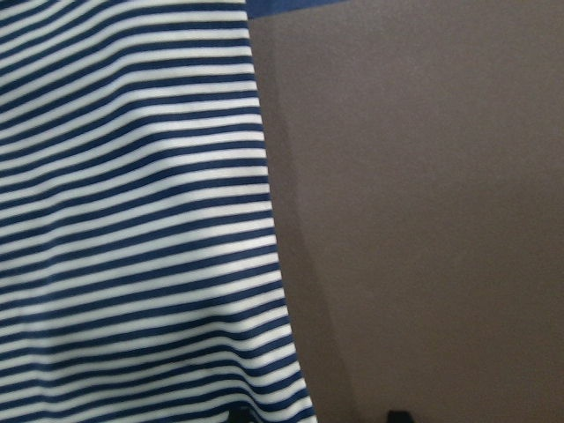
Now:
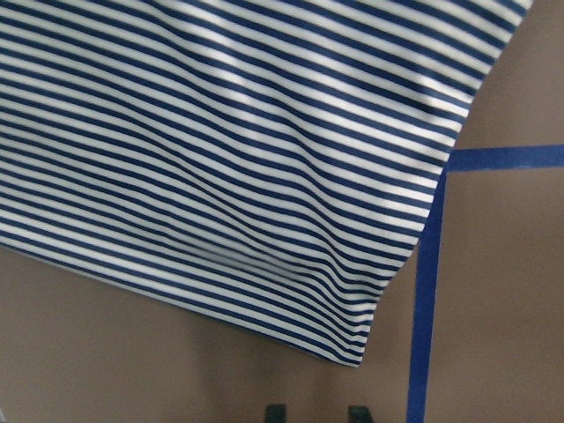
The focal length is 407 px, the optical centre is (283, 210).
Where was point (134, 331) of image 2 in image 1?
out of view
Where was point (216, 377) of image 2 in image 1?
out of view
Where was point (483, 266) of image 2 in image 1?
out of view
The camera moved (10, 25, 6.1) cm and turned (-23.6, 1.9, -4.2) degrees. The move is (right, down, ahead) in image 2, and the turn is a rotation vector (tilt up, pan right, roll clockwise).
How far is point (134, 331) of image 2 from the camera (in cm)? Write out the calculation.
Match in image 1: out of view, so can't triangulate
Depth by eye ≈ 23.3 cm
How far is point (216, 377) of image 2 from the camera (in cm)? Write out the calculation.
Match in image 1: out of view, so can't triangulate
Depth by eye ≈ 23.8 cm
